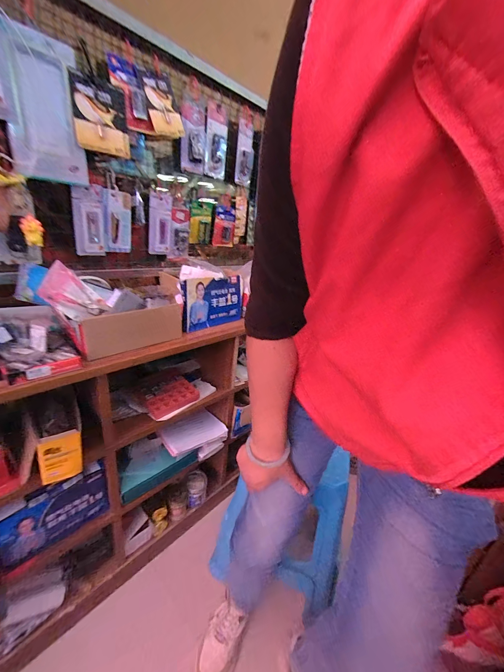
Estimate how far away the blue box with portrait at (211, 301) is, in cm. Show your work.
Opposite edges: (183, 304), (242, 304)
True span ~ 16.9 cm
Apparent span = 242 - 183 = 59 px
Focal length ~ 270 px
Distance = focal length * true span / apparent span = 270 * 16.9 / 59 = 77.3 cm
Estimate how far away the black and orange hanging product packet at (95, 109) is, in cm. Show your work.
Opposite edges: (69, 70), (128, 159)
True span ~ 19.4 cm
Apparent span = sqrt((128 - 69)**2 + (159 - 70)**2) = 107 px
Distance = focal length * true span / apparent span = 270 * 19.4 / 107 = 49.0 cm
